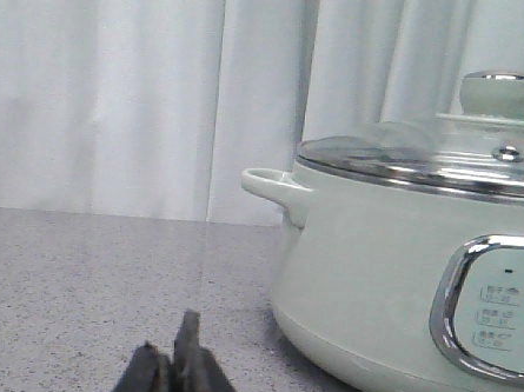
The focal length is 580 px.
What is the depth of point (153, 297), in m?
0.493
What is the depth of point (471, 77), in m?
0.362
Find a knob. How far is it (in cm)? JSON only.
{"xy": [490, 93], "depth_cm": 35.2}
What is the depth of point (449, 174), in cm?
28.4
